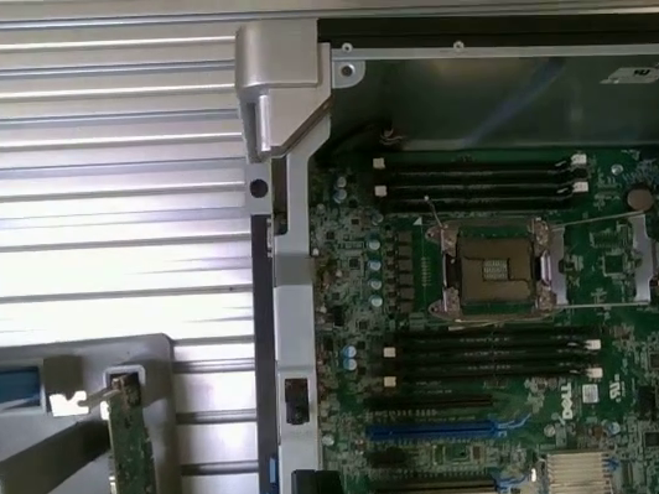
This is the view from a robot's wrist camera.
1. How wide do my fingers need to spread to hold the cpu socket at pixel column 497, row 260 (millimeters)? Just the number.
79
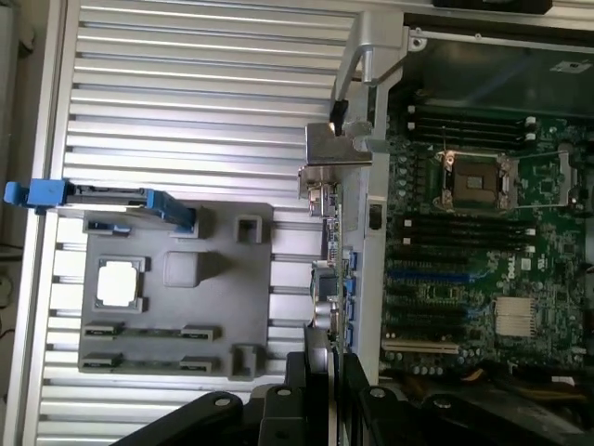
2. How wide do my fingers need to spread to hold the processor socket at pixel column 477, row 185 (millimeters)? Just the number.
85
